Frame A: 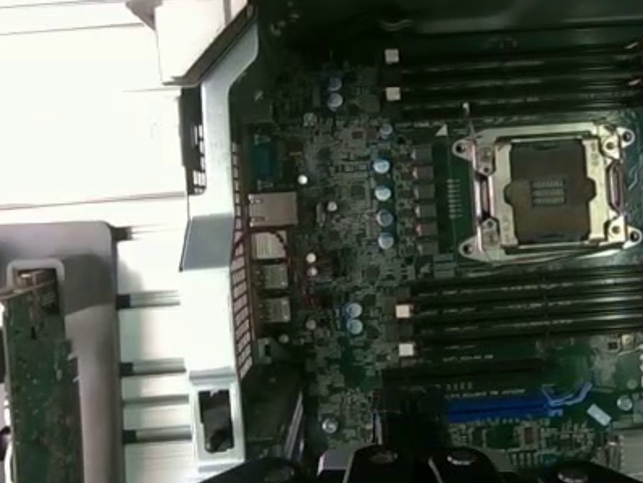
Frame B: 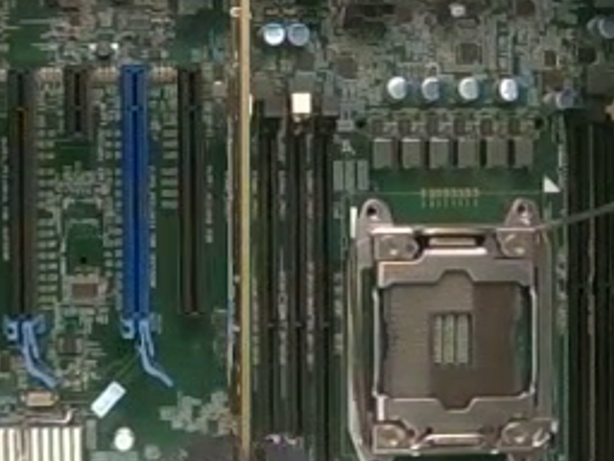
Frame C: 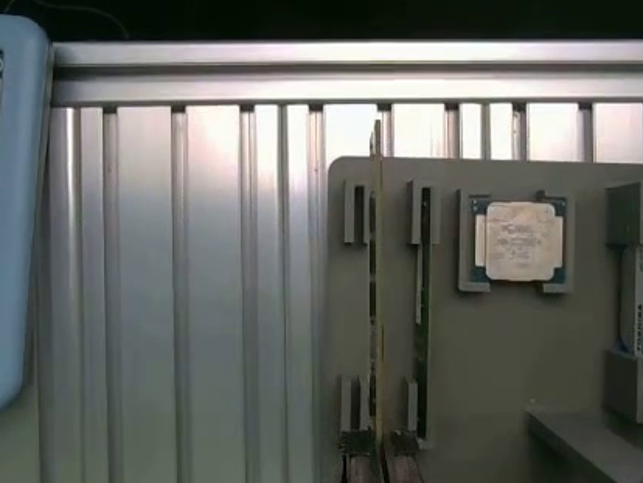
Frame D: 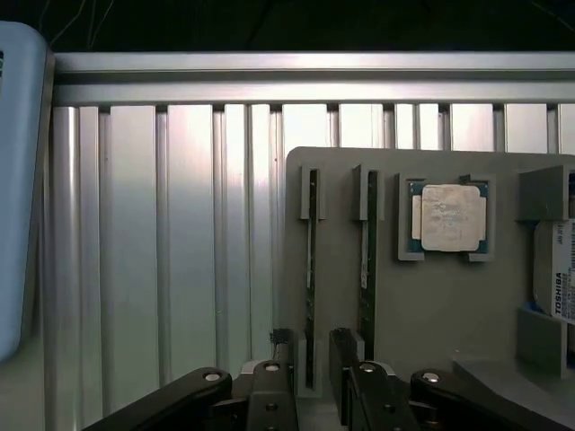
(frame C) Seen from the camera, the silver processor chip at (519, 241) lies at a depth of 33.4 cm.
